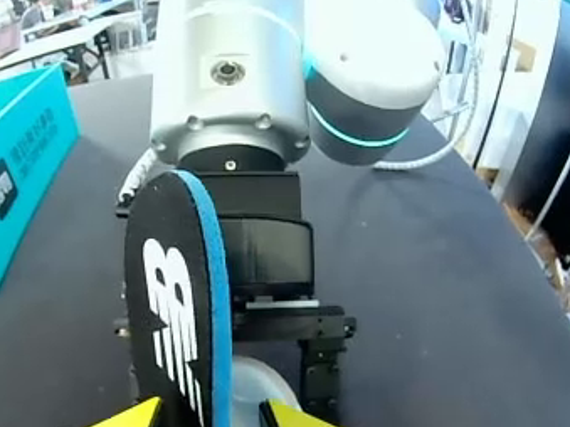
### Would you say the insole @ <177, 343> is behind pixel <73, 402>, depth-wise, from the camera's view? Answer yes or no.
No.

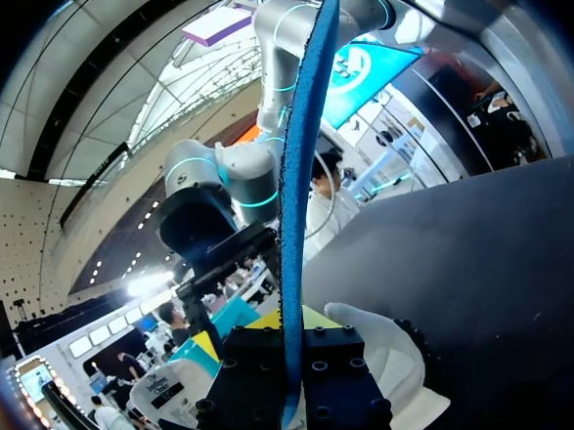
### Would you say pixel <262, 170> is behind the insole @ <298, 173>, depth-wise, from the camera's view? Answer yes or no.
Yes.

